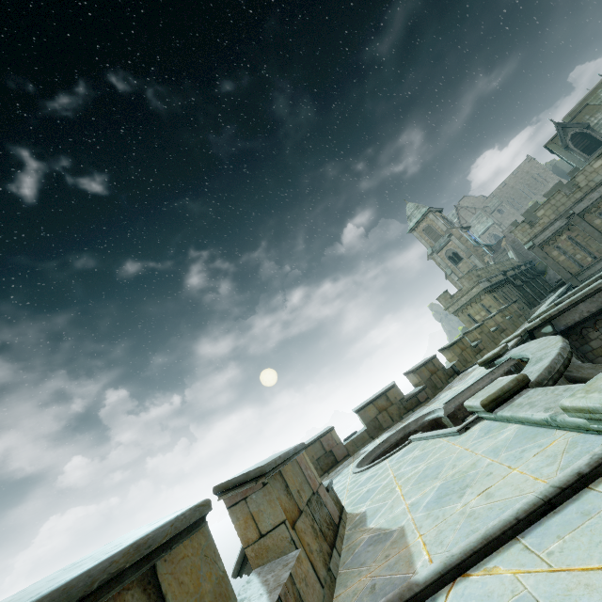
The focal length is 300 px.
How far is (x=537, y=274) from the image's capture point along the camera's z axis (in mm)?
38031

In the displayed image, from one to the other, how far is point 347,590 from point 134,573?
2.65 metres

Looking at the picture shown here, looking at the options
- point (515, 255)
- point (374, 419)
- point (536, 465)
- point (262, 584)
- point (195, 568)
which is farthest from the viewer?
point (515, 255)

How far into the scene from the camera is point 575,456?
2736mm

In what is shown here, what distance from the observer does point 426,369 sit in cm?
1454

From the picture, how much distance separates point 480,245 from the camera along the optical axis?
47.9 meters

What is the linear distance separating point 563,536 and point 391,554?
6.06 feet

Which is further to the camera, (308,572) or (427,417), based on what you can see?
(427,417)

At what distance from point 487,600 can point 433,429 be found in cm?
931

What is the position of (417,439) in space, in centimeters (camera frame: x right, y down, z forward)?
(288, 344, 747)

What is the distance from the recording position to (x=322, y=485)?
17.1 feet

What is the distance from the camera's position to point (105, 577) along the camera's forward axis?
4.40ft

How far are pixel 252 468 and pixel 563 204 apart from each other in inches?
1187

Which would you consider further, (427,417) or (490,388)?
(427,417)

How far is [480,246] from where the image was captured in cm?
4800

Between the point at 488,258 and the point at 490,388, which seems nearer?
the point at 490,388

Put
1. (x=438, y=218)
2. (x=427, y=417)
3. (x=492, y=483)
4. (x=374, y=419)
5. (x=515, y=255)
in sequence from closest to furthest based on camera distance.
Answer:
(x=492, y=483) → (x=427, y=417) → (x=374, y=419) → (x=515, y=255) → (x=438, y=218)

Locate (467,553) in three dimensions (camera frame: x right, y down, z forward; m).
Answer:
(1.27, 1.94, 2.31)

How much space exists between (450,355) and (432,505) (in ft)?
47.9

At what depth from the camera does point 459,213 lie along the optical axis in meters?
78.2

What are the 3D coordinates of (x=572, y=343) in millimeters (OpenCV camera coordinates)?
(11255, 1775, 12484)

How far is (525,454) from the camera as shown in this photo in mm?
3359

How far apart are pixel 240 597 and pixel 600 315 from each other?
1527cm
